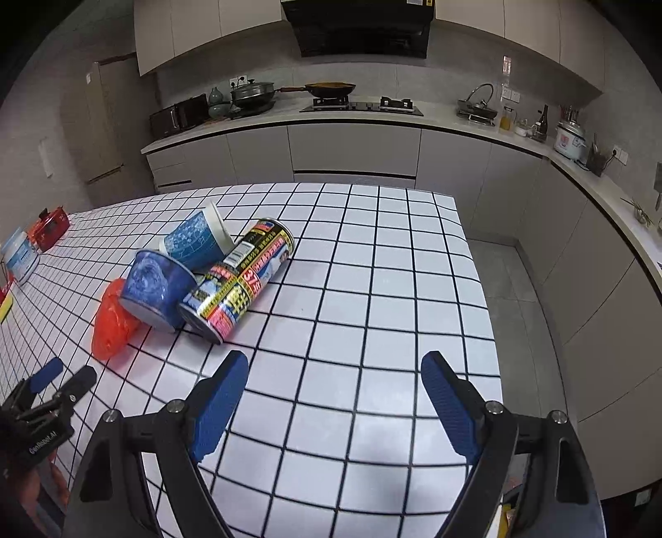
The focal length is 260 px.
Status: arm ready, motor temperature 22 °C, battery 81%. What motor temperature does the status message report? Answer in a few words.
22 °C
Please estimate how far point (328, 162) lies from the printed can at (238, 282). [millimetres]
roughly 1372 mm
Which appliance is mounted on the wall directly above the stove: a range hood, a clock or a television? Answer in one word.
Hood
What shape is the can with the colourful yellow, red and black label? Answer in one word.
Cylinder
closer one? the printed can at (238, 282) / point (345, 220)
The printed can at (238, 282) is closest.
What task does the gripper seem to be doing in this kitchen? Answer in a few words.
Handling items on a table
